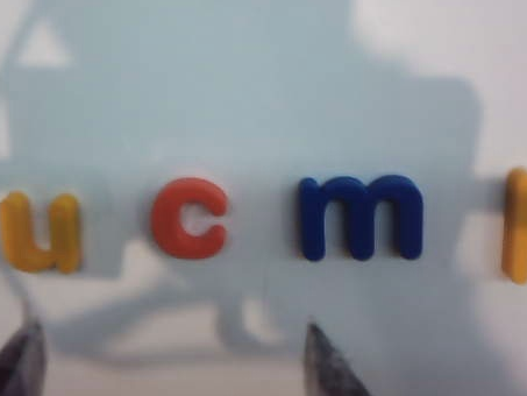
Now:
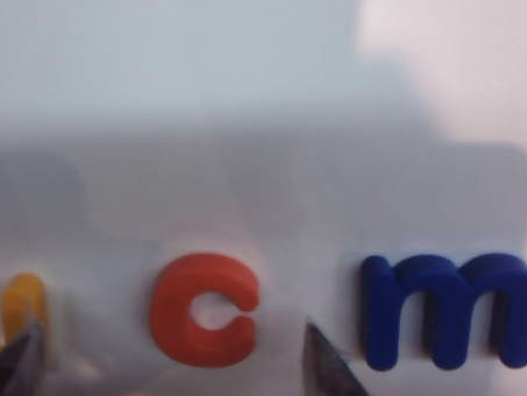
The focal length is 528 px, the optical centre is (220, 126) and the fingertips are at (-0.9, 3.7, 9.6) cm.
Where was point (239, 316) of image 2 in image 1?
[213, 223]
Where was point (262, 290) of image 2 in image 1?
[229, 202]
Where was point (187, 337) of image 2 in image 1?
[178, 237]
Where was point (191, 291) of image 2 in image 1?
[179, 204]
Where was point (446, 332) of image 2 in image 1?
[356, 232]
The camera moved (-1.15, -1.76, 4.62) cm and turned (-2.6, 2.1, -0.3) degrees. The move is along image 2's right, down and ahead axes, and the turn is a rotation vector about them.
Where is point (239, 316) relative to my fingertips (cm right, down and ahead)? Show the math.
Same point in image 1: (213, 223)
Lens distortion: small
With the camera's turn undone = (213, 223) rotated by (2.6, -2.1, 0.3) degrees = (193, 198)
Parallax in y = 198 − 316 = -118 px
Pixels from centre = 198 − 126 = 72 px
Depth = (focal length × move down − pixels from centre × move ahead) / parallax = (528 × (-1.76) − 72 × 4.62) / (-118) = (-929.28 − 332.64) / (-118) = -1261.92 / (-118) = 10.7 cm
Right of the camera = (x − centre x) × depth / focal length = (239 − 220) × 10.7 / 528 = 0.4 cm
Down from the camera = (y − centre y) × depth / focal length = (316 − 126) × 10.7 / 528 = 3.9 cm
Offset = (right, down, depth) − fingertips = (0.4, 3.9, 10.7) − (-0.9, 3.7, 9.6) = (1.3, 0.2, 1.1) cm
Would the fingertips close on that exact spot? maybe
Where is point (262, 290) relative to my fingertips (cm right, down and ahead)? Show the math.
Same point in image 1: (229, 202)
Lens distortion: small
With the camera's turn undone = (229, 202) rotated by (2.6, -2.1, 0.3) degrees = (209, 178)
Parallax in y = 178 − 290 = -112 px
Pixels from centre = 178 − 126 = 52 px
Depth = (focal length × move down − pixels from centre × move ahead) / parallax = (528 × (-1.76) − 52 × 4.62) / (-112) = (-929.28 − 240.24) / (-112) = -1169.52 / (-112) = 10.4 cm
Right of the camera = (x − centre x) × depth / focal length = (262 − 220) × 10.4 / 528 = 0.8 cm
Down from the camera = (y − centre y) × depth / focal length = (290 − 126) × 10.4 / 528 = 3.2 cm
Offset = (right, down, depth) − fingertips = (0.8, 3.2, 10.4) − (-0.9, 3.7, 9.6) = (1.7, -0.5, 0.8) cm
Would the fingertips close on that exact spot? maybe
